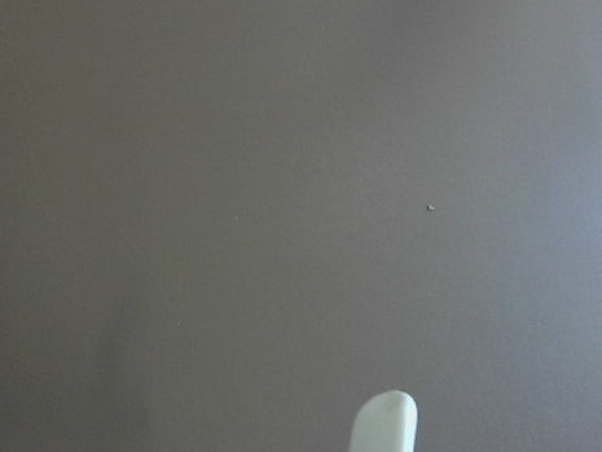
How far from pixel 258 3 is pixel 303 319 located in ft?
0.576

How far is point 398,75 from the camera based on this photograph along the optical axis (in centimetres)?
34.9

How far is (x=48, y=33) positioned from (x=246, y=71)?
93 millimetres

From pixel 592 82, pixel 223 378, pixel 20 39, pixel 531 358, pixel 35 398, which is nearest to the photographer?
pixel 35 398

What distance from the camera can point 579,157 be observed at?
1.229ft

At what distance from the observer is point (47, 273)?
247mm

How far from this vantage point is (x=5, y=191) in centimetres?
25.4

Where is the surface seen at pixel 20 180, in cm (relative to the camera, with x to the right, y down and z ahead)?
(-11.6, -1.9, 25.8)

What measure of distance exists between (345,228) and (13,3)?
18.5 cm

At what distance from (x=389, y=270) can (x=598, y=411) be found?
13.8cm

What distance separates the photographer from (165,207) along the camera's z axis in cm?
27.4

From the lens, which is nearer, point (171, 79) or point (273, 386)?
point (273, 386)

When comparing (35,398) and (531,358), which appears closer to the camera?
(35,398)

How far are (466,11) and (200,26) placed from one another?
0.583 ft

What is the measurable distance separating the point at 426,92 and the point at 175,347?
8.07 inches

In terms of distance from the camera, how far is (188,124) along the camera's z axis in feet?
0.961

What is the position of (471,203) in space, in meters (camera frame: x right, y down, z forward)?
(0.095, -0.012, 0.332)

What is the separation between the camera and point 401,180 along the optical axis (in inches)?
12.70

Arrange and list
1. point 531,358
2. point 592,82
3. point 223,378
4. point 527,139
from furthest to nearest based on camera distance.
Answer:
1. point 592,82
2. point 527,139
3. point 531,358
4. point 223,378

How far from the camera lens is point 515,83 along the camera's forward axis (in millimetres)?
379

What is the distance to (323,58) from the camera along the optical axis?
0.335 meters

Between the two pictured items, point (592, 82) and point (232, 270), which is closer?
point (232, 270)

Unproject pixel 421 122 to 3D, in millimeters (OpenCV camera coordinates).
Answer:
(68, -59, 342)
